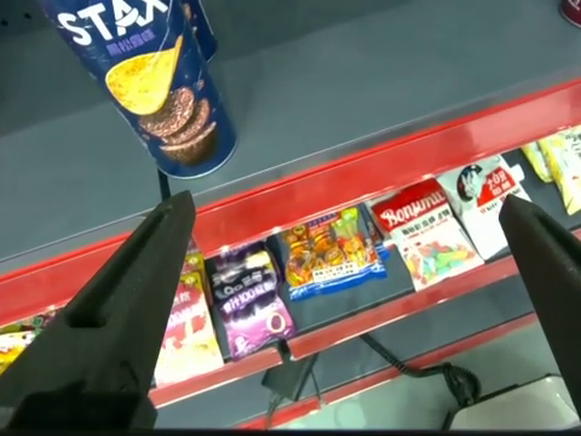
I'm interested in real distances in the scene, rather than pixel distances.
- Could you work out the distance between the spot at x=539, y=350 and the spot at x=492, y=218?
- 57.3 cm
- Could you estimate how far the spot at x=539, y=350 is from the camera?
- 98.7 cm
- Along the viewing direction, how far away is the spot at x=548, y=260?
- 9.6 cm
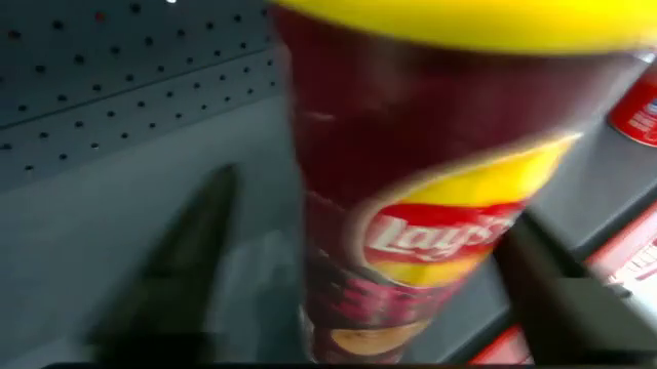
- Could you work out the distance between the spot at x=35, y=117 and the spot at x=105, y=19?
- 9.5 cm
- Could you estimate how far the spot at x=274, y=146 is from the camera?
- 31.8 cm
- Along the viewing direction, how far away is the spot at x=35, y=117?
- 26.0 cm
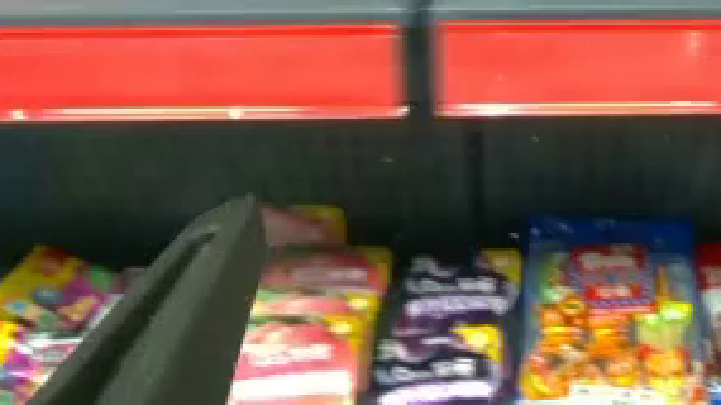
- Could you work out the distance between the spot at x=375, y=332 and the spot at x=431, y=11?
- 43.3 cm
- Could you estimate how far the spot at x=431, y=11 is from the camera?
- 36.9 cm
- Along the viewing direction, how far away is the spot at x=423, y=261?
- 80.2 cm
